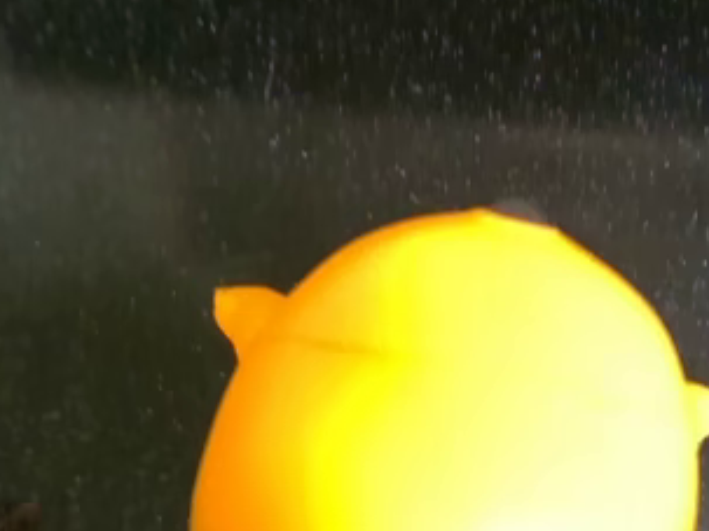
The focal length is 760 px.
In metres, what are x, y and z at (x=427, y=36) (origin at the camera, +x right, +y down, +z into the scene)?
(0.022, -0.070, 0.240)

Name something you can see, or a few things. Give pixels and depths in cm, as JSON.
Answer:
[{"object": "orange toy", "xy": [450, 478], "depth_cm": 7.2}]

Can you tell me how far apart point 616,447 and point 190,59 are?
0.205m

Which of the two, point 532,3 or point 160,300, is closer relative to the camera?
point 160,300

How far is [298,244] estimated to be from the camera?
221mm

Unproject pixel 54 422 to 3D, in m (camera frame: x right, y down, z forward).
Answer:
(-0.084, 0.044, 0.210)

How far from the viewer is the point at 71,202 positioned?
23.2cm

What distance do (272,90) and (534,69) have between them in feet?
0.262

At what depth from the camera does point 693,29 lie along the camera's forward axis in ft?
0.760

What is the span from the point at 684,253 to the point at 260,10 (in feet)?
0.489

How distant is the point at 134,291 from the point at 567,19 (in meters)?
0.154

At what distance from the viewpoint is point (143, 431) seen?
0.677 feet

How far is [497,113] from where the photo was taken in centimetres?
22.9

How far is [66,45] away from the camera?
9.90 inches

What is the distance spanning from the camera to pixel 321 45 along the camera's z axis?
24.2 centimetres

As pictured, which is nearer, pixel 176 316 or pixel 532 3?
pixel 176 316

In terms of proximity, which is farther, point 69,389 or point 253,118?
point 253,118

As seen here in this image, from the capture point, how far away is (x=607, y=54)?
23.2cm
